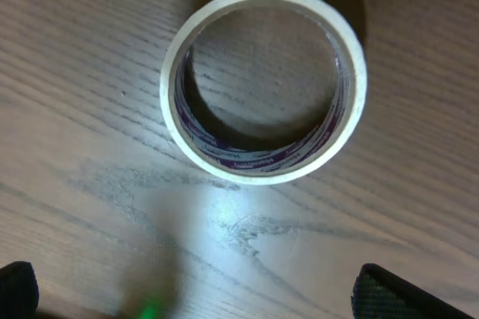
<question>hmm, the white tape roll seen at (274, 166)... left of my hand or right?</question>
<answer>Right.</answer>
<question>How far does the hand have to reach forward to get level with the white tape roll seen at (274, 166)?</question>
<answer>About 3 in.</answer>
